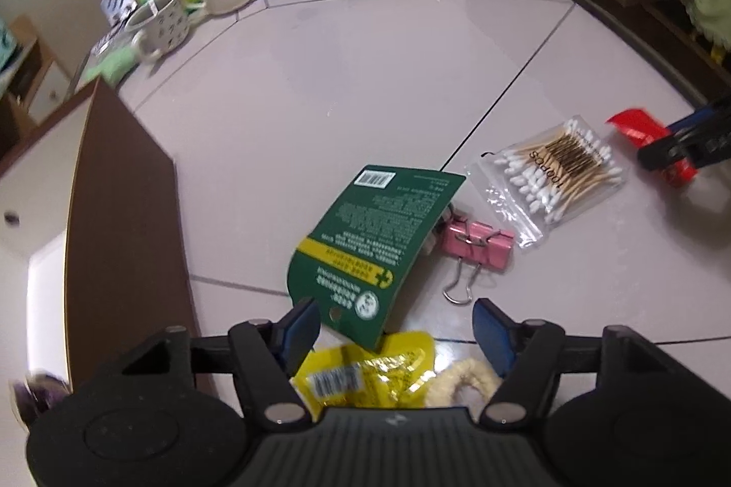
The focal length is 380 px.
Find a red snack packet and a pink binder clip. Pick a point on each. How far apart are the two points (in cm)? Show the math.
Red snack packet: pixel (632, 123), depth ≈ 23.5 cm
Pink binder clip: pixel (480, 244), depth ≈ 21.2 cm
Difference across the image ≈ 15.3 cm
Depth difference = 23.5 − 21.2 = 2.3 cm
Distance = √(difference across the image² + depth difference²) = √(15.3² + 2.3²) = 15.5 cm
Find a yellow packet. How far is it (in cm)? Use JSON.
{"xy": [353, 377], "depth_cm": 18.6}
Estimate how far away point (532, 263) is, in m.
0.223
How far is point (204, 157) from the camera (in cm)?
30.4
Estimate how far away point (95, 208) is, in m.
0.159
